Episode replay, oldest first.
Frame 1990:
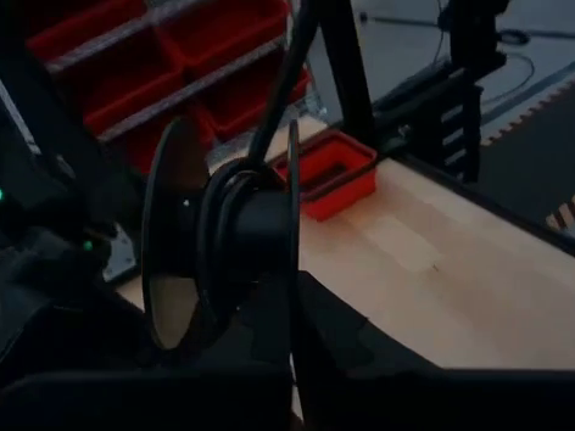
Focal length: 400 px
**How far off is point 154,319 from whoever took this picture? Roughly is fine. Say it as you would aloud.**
five inches

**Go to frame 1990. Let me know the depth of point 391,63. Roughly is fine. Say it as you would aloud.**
one hundred seven inches

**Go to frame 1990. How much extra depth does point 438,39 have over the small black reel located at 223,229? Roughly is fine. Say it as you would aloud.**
one hundred four inches

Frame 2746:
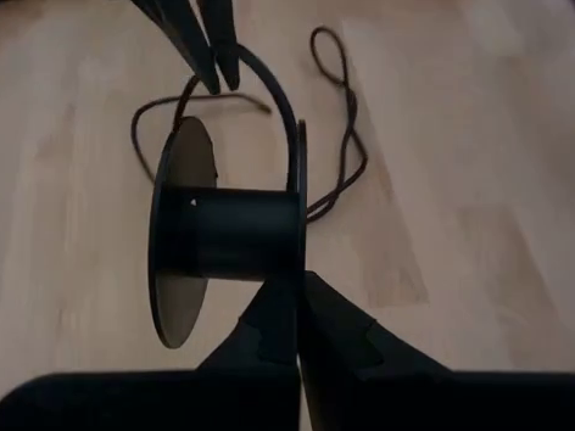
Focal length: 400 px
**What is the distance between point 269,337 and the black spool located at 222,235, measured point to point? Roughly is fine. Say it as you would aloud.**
two inches

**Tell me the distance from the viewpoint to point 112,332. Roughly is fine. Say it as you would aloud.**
ten inches

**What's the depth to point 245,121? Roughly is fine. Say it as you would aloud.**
thirteen inches

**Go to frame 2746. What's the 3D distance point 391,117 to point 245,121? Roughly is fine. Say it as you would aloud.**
five inches

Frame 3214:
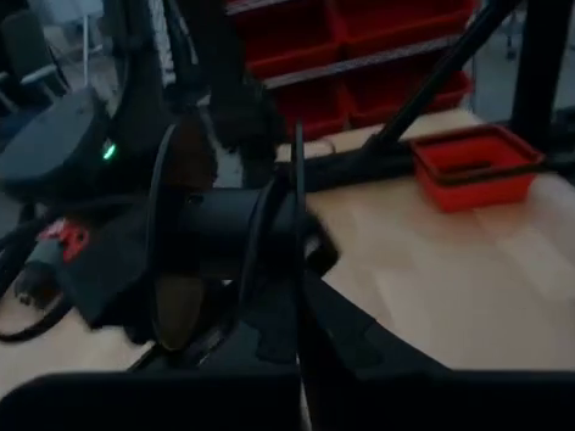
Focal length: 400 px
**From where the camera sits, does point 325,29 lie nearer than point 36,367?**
nope

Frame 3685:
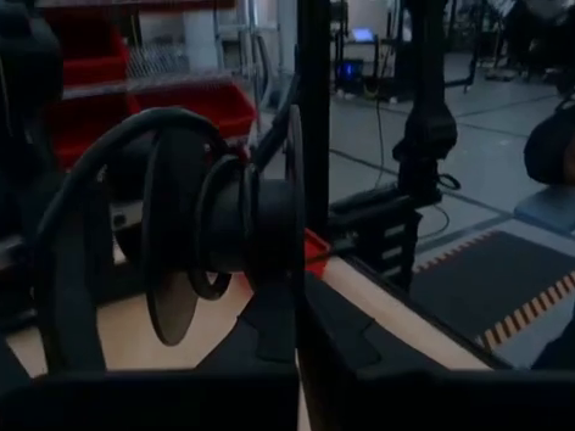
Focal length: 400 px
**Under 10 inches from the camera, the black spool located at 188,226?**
yep

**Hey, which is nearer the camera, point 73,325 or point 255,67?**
point 73,325

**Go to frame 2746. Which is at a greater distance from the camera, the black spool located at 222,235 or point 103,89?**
point 103,89

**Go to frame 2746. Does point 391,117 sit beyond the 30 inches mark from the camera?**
nope

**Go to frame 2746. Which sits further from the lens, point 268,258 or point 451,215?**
point 451,215

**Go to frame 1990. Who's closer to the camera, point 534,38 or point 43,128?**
point 43,128

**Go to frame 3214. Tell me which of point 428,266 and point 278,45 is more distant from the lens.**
point 278,45

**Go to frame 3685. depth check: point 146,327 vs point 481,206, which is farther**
point 481,206

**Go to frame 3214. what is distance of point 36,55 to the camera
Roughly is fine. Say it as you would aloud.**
ninety-five inches

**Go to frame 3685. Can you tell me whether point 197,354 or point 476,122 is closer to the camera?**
point 197,354

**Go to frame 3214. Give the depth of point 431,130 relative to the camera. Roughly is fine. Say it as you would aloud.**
twenty-five inches

